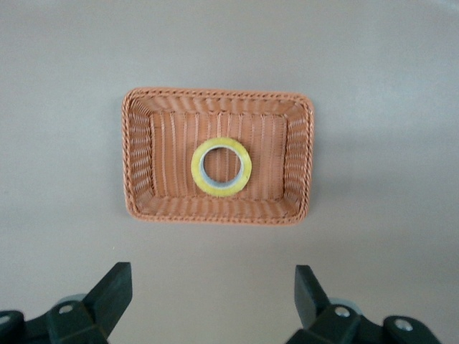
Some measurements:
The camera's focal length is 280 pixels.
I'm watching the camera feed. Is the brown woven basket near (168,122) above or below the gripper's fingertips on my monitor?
The brown woven basket near (168,122) appears above the gripper's fingertips in the image.
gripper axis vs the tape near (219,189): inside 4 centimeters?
Yes.
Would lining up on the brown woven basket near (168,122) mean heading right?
No.
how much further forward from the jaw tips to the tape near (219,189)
38.5 centimeters or so.
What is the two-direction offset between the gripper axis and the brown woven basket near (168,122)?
You'd move 11.8 centimeters left and 13.3 centimeters up.
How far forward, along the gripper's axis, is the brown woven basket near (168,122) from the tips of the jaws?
40.6 centimeters in the pointing direction.
